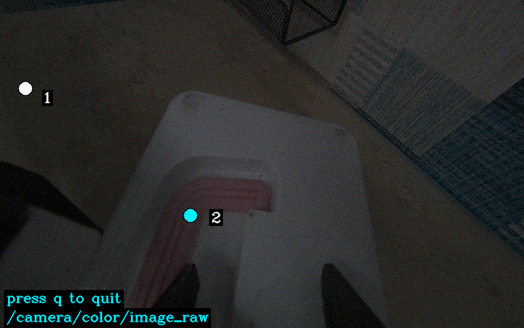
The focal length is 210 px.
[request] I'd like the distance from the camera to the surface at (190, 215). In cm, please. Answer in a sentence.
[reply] The distance between the lens and the surface at (190, 215) is 11.4 centimetres.
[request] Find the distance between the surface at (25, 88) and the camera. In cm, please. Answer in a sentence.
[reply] The surface at (25, 88) sits 27.2 centimetres from the camera.
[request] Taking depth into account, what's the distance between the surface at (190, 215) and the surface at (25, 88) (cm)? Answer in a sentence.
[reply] Taking depth into account, the surface at (190, 215) and the surface at (25, 88) are 34.3 centimetres apart.
